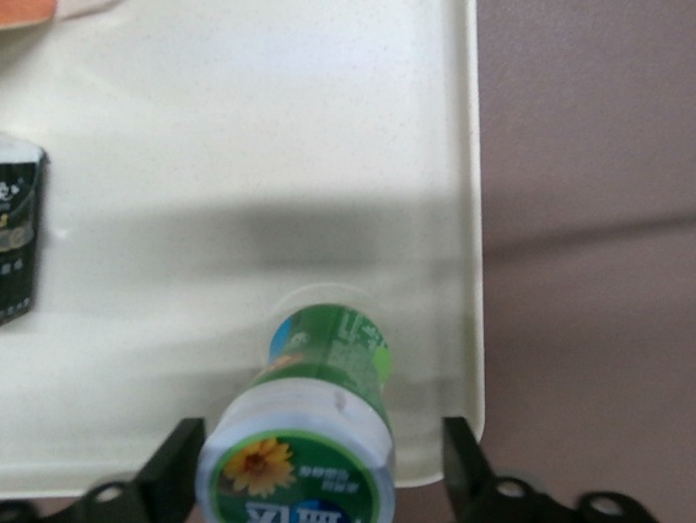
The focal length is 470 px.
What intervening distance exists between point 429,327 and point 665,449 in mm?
122

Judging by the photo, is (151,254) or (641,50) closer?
(641,50)

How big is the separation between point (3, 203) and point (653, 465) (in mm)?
287

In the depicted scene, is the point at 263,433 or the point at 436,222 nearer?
the point at 263,433

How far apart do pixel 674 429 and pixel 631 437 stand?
1.8cm

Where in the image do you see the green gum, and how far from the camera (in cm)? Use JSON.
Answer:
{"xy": [316, 424], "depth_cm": 11.8}

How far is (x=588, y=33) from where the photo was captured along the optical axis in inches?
6.46

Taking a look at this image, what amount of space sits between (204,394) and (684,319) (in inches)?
8.14

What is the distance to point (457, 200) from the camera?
0.181 meters

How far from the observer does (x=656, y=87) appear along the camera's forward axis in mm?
167

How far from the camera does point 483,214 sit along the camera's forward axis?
184mm

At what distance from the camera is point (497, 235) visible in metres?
0.186

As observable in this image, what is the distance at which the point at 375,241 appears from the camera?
188 millimetres

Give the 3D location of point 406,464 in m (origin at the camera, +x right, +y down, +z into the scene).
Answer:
(0.027, 0.092, 0.211)

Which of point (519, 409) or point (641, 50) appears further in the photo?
point (519, 409)

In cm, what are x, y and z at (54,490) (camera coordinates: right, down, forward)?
(-14.5, 11.3, 23.4)

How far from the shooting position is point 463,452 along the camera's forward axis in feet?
0.396

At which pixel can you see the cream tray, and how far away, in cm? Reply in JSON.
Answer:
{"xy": [266, 118], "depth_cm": 17.9}

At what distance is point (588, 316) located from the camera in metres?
0.191
